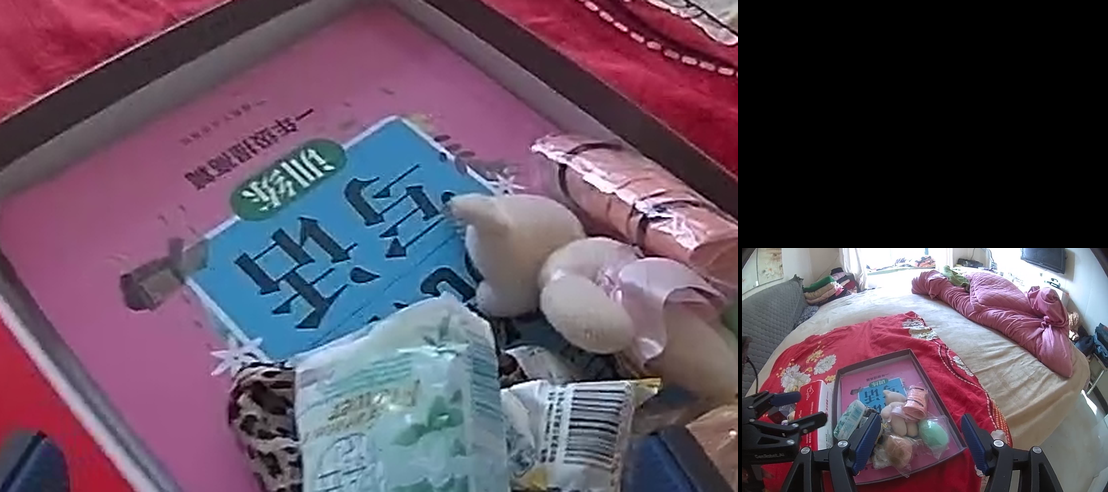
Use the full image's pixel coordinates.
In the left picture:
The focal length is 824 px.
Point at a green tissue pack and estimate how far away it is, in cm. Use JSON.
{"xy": [402, 473], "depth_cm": 18.1}
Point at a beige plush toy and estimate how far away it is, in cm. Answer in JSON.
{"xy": [565, 269], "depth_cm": 24.5}
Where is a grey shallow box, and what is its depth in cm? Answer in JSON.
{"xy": [175, 59], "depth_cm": 32.9}
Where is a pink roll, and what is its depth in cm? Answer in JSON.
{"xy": [646, 196], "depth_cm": 25.6}
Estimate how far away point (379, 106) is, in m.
0.34
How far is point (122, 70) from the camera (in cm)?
31.4
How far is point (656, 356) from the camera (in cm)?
21.7
